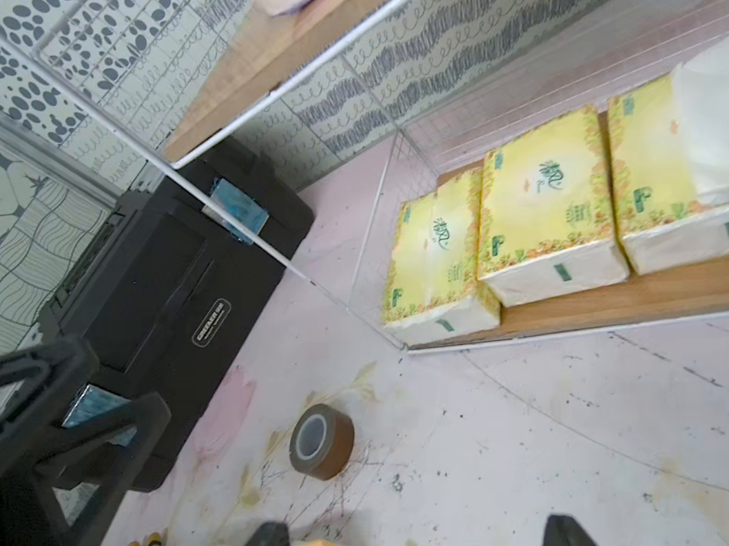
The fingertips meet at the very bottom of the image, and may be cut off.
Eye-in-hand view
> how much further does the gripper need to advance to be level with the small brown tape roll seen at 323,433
Close to 24.3 cm.
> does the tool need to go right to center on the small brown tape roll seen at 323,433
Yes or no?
no
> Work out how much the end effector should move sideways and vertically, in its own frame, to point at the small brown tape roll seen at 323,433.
You'd move 7.9 cm to the left and 20.5 cm down.
